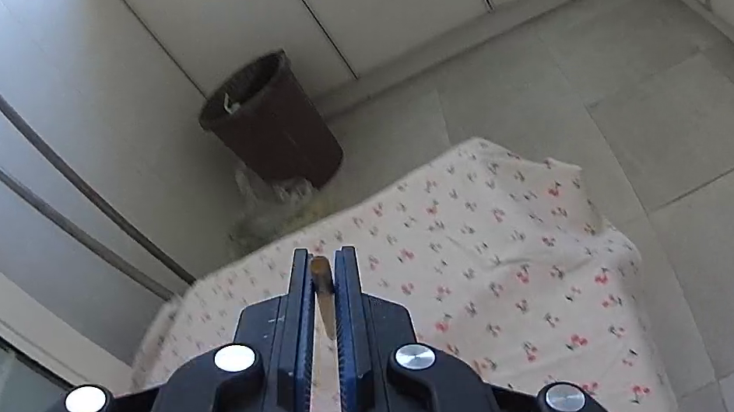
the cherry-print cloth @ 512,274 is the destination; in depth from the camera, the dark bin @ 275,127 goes closer
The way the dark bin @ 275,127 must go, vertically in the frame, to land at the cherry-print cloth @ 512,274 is down.
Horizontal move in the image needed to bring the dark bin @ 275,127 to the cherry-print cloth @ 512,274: right.
